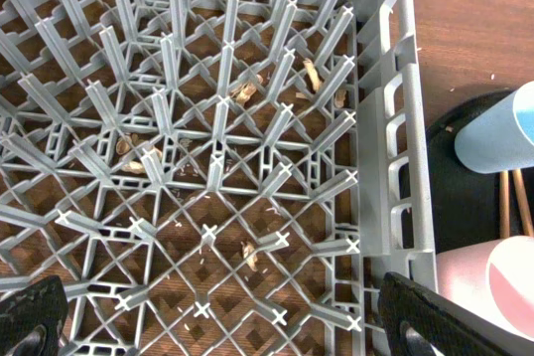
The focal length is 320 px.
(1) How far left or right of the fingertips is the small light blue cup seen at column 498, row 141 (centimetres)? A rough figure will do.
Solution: I need to move sideways to line up with the small light blue cup seen at column 498, row 141, and the move is 26 cm to the right.
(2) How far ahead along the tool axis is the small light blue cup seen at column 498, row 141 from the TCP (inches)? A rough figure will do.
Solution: The along-axis distance from the fingertips to the small light blue cup seen at column 498, row 141 works out to 9 in.
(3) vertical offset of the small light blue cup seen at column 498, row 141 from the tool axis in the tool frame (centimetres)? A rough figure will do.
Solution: In the gripper's own frame, the vertical correction needed to align with the small light blue cup seen at column 498, row 141 is 3 cm down.
